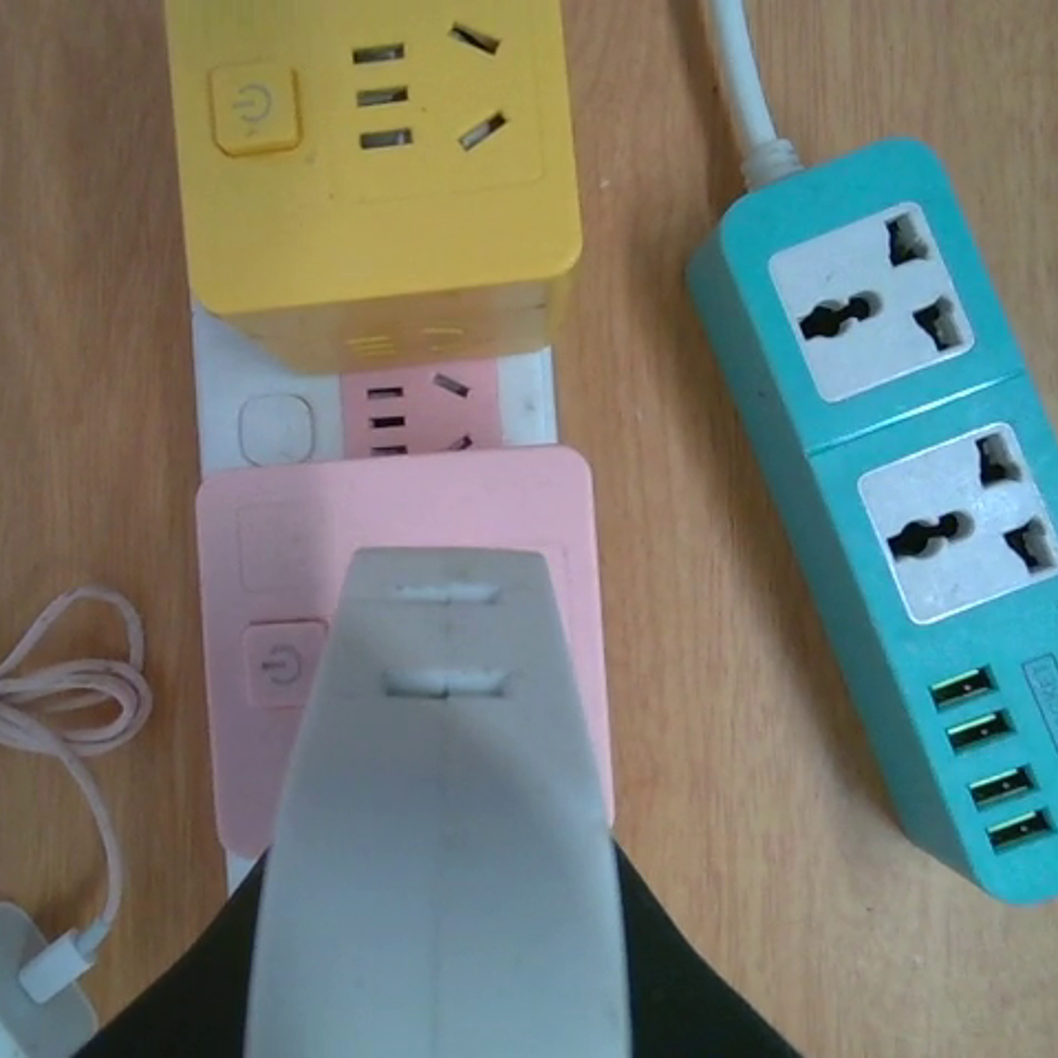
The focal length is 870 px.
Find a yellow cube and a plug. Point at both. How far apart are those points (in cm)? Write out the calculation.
Yellow cube: at (382, 203), depth ≈ 12.5 cm
Plug: at (984, 640), depth ≈ 17.6 cm
Difference in the image plane ≈ 14.0 cm
Depth difference = 17.6 - 12.5 = 5.1 cm
Straight-line distance = √(difference in the image plane² + depth difference²) = √(14.0² + 5.1²) = 14.9 cm
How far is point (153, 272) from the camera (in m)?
0.22
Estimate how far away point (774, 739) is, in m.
0.21
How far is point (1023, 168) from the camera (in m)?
0.20
